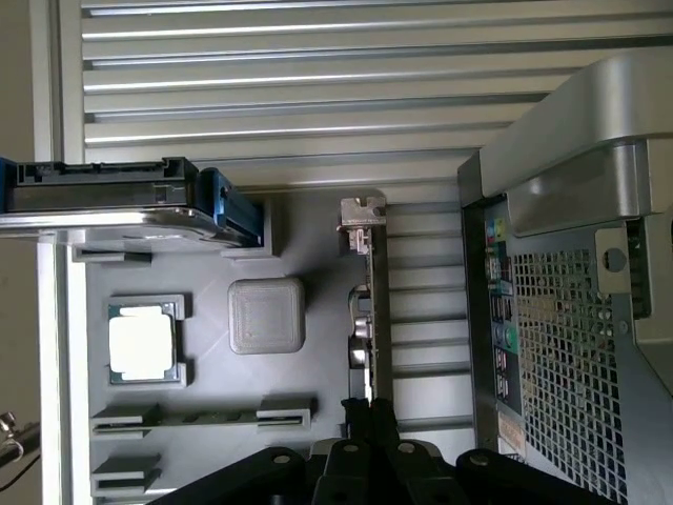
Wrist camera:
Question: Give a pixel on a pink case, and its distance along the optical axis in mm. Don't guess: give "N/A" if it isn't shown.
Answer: N/A

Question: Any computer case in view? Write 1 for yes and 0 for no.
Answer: 1

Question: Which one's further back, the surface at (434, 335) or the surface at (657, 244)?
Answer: the surface at (434, 335)

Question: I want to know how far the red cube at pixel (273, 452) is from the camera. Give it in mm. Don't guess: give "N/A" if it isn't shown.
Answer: N/A

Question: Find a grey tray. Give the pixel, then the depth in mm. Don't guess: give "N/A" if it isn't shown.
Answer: (315, 237), 302 millimeters

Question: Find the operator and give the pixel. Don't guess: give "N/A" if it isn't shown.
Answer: N/A

